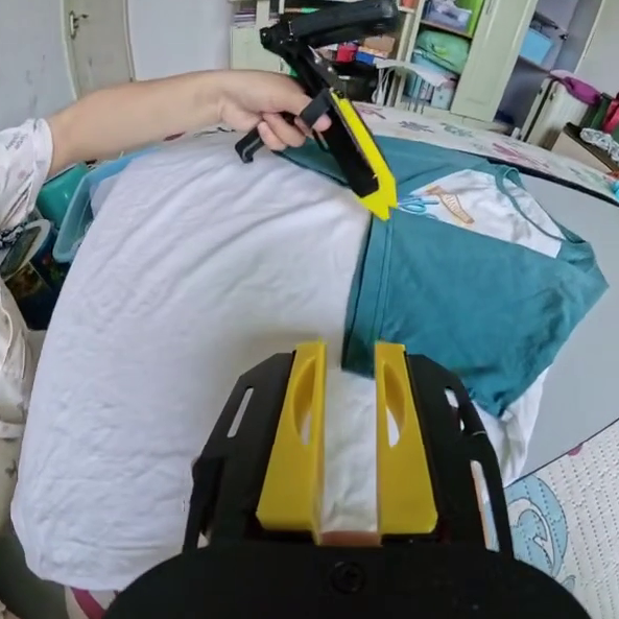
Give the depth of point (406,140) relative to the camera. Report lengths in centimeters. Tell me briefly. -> In this image, the depth of point (406,140) is roughly 54.4 cm.
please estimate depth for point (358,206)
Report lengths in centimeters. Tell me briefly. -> Point (358,206) has a depth from the camera of 37.5 cm.
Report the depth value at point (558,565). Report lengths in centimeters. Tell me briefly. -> Point (558,565) sits 12.6 cm from the camera.
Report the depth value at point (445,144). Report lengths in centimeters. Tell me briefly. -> The camera sees point (445,144) at a depth of 62.2 cm.
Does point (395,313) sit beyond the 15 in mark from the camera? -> No.
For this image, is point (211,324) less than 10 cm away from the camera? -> No.
